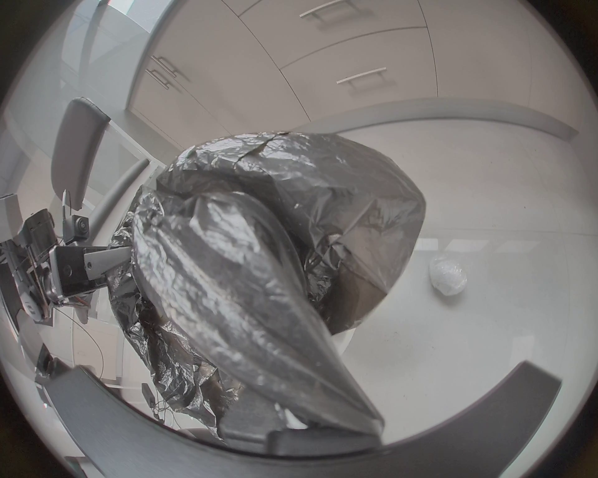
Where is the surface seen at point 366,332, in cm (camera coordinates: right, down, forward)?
(13.7, 19.2, 29.0)

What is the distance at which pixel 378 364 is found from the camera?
0.248 m

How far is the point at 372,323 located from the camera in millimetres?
291

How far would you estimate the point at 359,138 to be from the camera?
1.740ft

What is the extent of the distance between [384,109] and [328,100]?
0.679 feet

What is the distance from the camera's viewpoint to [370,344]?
0.899 ft

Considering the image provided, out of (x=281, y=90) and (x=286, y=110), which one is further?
(x=286, y=110)

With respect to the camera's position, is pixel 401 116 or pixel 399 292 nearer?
pixel 399 292

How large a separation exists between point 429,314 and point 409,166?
1.276ft

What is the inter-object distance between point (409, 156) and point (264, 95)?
21.10 inches

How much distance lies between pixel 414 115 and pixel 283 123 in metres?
0.509

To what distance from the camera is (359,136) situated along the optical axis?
1.753ft

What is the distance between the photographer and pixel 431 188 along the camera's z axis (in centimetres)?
33.1

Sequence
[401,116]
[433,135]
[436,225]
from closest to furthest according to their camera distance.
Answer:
[436,225], [433,135], [401,116]

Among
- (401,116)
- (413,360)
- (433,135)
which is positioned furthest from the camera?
(401,116)

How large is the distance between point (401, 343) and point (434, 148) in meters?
0.533

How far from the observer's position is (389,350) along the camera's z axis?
0.822 ft

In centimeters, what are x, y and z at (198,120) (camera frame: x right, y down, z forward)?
(-47.8, -56.3, 57.8)

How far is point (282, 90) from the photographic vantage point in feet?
1.406

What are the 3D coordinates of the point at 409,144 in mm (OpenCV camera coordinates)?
(355, -305, 411)

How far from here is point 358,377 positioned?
0.252 metres

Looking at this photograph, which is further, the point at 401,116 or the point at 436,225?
the point at 401,116

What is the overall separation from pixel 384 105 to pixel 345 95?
13.8cm
